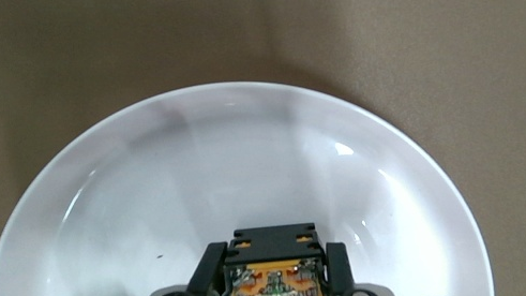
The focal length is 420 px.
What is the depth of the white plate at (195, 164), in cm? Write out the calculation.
Actual span ≈ 16.1 cm
Edges: (4, 230), (462, 197)
Span in the image = √((462 − 4)² + (230 − 197)²) = 459 px
Depth = focal length × actual span / span in the image = 420 × 16.1 / 459 = 14.7 cm
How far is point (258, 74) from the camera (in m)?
0.154
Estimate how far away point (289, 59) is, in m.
0.154
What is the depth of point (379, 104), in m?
0.159
